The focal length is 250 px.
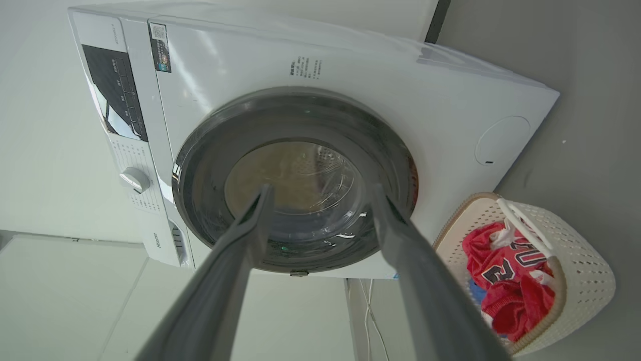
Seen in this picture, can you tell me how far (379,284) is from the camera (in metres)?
1.225

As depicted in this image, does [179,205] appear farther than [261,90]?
Yes

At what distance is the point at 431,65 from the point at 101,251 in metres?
1.803

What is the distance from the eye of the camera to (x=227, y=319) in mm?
64

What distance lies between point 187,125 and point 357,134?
0.960 feet

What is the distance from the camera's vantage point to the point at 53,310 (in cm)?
104.9

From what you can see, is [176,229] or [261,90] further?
[176,229]

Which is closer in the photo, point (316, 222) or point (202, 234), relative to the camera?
point (202, 234)

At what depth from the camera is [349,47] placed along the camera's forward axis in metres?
0.370

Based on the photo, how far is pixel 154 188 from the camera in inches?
20.33

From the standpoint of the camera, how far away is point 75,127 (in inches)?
40.31

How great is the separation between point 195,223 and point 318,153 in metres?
0.304

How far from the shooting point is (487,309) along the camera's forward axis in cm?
42.4

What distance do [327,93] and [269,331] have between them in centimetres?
126.7

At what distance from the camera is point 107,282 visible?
3.947ft

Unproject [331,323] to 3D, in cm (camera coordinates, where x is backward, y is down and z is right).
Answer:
(-131.8, 78.6, 7.3)

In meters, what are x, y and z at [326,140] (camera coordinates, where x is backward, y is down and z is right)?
(-0.427, -0.064, 0.015)

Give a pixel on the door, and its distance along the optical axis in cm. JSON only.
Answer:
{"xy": [200, 175], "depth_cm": 45.1}
